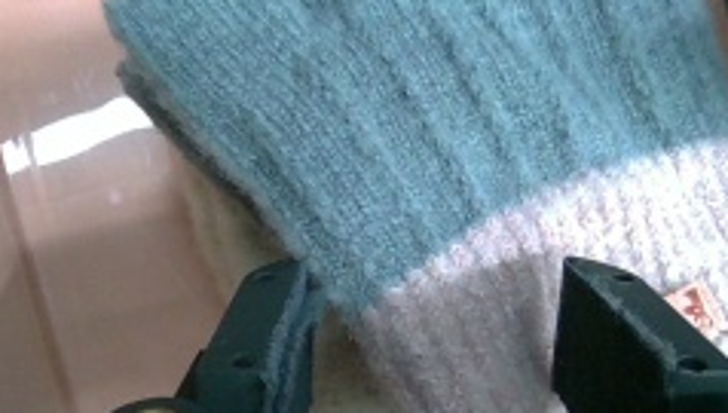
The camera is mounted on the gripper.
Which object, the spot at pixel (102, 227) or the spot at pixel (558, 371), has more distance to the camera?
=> the spot at pixel (102, 227)
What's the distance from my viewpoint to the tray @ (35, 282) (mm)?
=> 159 mm
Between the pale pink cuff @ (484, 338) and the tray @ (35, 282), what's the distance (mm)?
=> 111 mm
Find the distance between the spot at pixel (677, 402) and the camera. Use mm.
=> 65 mm
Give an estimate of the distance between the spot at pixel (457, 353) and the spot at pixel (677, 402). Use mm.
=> 45 mm
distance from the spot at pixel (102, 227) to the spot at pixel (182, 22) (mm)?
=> 70 mm
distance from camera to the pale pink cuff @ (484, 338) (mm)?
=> 108 mm
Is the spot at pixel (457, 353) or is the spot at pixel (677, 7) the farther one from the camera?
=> the spot at pixel (677, 7)
